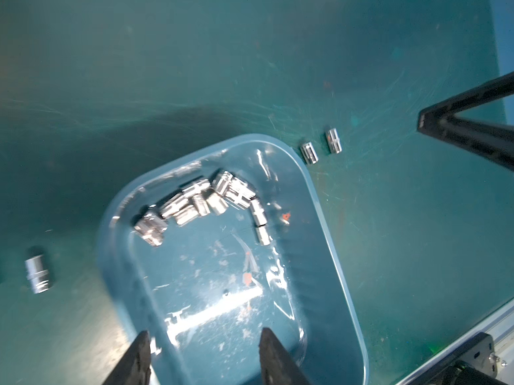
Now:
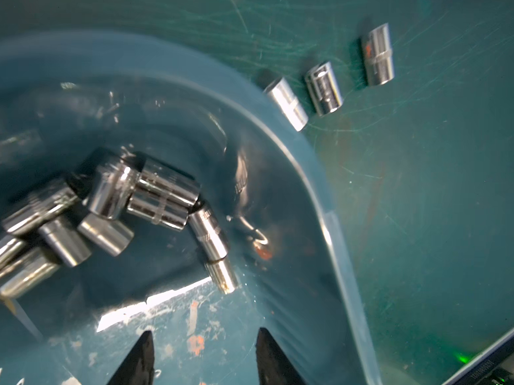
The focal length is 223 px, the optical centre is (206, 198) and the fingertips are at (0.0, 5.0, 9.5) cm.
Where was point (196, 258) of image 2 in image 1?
[250, 224]
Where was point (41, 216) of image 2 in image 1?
[195, 191]
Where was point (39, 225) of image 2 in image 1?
[193, 195]
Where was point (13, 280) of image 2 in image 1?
[182, 217]
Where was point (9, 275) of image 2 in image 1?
[181, 215]
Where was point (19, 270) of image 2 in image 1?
[184, 214]
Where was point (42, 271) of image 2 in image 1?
[193, 215]
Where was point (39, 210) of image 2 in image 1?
[196, 188]
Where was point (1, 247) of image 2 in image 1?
[180, 201]
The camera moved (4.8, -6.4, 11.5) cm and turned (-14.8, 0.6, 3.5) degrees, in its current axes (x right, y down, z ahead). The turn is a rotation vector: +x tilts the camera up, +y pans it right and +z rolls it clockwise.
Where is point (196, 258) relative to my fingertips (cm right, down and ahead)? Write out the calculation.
Same point in image 1: (250, 224)
Lens distortion: small
With the camera's turn undone = (250, 224) rotated by (14.8, -0.6, -3.5) degrees = (248, 163)
Shift in y = 163 - 258 = -95 px
Pixels from centre = 163 - 198 = -35 px
Depth = (focal length × move down - pixels from centre × move ahead) / shift = (223 × (-6.4) - (-35) × 11.5) / (-95) = (-1427.2 - (-402.5)) / (-95) = -1024.7 / (-95) = 10.8 cm
Right of the camera ≈ -0.5 cm
Down from the camera ≈ 2.7 cm
Offset = (right, down, depth) - fingertips = (-0.5, 2.7, 10.8) - (0.0, 5.0, 9.5) = (-0.5, -2.3, 1.3) cm
If I closed now, would that point be between the fingertips? no
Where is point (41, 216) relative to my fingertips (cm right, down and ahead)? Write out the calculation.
Same point in image 1: (195, 191)
Lens distortion: small
With the camera's turn undone = (195, 191) rotated by (14.8, -0.6, -3.5) degrees = (190, 132)
Shift in x = 190 - 41 = 149 px
Pixels from centre = 190 - 206 = -16 px
Depth = (focal length × move right - pixels from centre × move ahead) / shift = (223 × 4.8 - (-16) × 11.5) / 149 = (1070.4 - (-184)) / 149 = 1254.4 / 149 = 8.4 cm
Right of the camera = (x - centre x) × depth / focal length = (41 - 206) × 8.4 / 223 = -6.2 cm
Down from the camera = (y - centre y) × depth / focal length = (216 - 198) × 8.4 / 223 = 0.7 cm
Offset = (right, down, depth) - fingertips = (-6.2, 0.7, 8.4) - (0.0, 5.0, 9.5) = (-6.2, -4.3, -1.1) cm
If I closed now, would that point be between the fingertips? no
